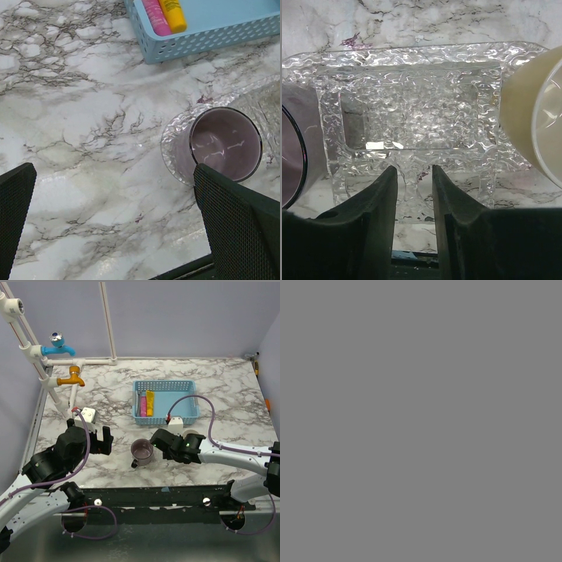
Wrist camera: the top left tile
How far is the yellow tube at (167, 0) from the end effector fingertips in m? Answer: 0.357 metres
In this image, how far are the gripper's fingertips from the basket at (232, 11) in m? Answer: 0.429 metres
What lateral correction lines the TCP up with the mauve cup at (224, 143) in m? Answer: 0.145 metres right
The pink tube at (151, 5) on the left side of the tool? Answer: no
